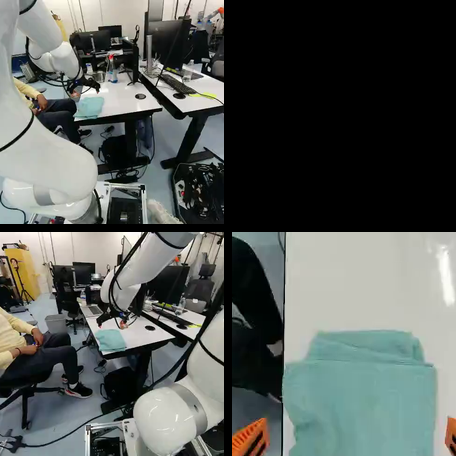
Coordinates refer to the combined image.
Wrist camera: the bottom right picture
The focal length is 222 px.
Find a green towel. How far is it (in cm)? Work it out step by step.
Pixel: (362, 444)
Edges: (294, 442), (433, 455)
Size in pixels = √((433 - 294)² + (455 - 442)²) = 140 px
Actual size ≈ 16.8 cm
Depth = focal length × actual size / size in pixels = 222 × 16.8 / 140 = 26.6 cm
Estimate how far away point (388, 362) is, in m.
0.301
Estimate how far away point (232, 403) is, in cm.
108.5
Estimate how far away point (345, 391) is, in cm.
28.9
